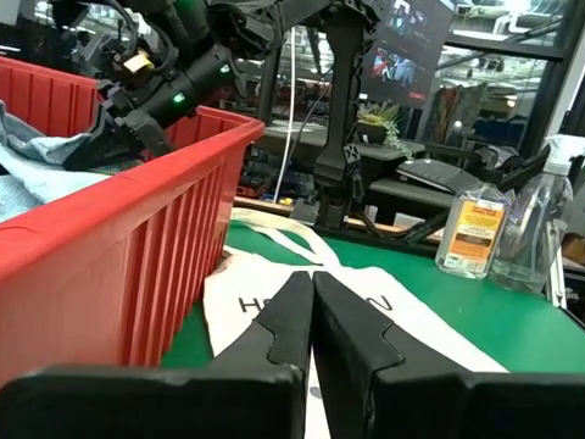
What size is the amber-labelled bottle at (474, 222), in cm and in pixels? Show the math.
Physical size ≈ 15.6 cm
Opposite edges: (458, 275), (486, 186)
Size in pixels = sqrt((486 - 458)^2 + (275 - 186)^2) = 93 px
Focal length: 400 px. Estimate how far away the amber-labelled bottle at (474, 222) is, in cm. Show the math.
Depth = focal length * physical size / size in pixels = 400 * 15.6 / 93 = 67.1 cm
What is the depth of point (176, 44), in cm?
39.1
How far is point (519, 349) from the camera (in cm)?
47.9
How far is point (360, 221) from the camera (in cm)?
82.9
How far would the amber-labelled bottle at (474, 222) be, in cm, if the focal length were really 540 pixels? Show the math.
Depth = focal length * physical size / size in pixels = 540 * 15.6 / 93 = 90.6 cm
